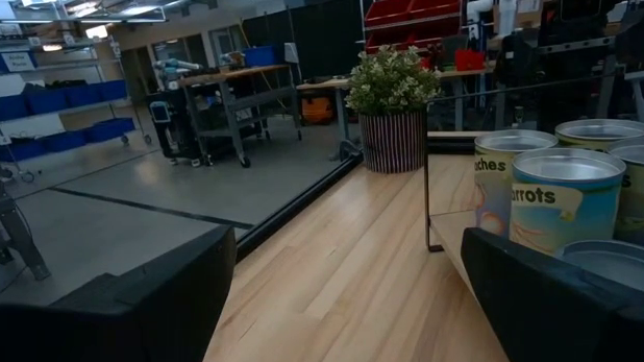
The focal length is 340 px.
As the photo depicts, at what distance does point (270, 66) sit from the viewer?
3818mm

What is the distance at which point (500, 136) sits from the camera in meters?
0.323

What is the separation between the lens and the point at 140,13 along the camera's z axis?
180.96 inches

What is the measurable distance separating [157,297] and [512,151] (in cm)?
29.1

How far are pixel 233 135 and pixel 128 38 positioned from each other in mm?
2383

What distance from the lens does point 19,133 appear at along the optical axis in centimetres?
423.8

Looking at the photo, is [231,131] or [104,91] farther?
[104,91]

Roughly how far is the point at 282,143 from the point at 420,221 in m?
4.015

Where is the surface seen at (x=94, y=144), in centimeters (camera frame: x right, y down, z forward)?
(-336.2, -53.8, 499.1)

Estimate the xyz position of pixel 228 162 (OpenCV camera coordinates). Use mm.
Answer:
(-1089, -218, 3958)

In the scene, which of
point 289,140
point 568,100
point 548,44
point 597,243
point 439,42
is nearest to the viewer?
point 597,243

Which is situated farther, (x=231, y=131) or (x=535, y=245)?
(x=231, y=131)

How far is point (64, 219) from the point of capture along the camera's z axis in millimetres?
2997

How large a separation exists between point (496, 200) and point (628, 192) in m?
0.089

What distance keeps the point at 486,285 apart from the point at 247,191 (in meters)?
3.007

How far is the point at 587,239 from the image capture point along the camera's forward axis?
22.2cm

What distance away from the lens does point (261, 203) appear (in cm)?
271.8

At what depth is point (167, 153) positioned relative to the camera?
13.513 feet

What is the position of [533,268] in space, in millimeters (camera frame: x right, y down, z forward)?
(49, 20, 77)

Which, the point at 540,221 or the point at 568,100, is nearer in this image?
the point at 540,221

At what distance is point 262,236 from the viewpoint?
1.561 ft

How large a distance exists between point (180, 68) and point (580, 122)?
4.271m

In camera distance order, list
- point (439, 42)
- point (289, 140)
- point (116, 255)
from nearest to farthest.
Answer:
point (116, 255), point (439, 42), point (289, 140)
